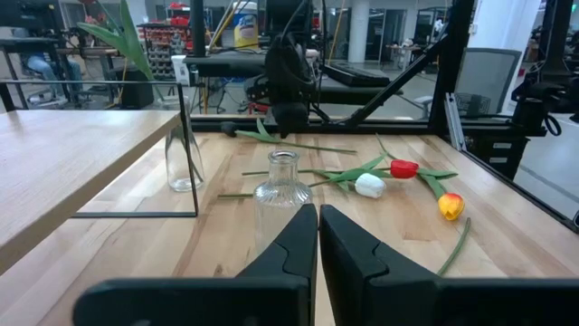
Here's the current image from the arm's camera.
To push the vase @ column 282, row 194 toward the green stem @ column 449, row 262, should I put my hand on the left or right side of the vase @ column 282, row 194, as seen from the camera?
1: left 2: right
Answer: 1: left
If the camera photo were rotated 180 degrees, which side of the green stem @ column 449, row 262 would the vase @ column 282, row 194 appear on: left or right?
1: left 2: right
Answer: 2: right
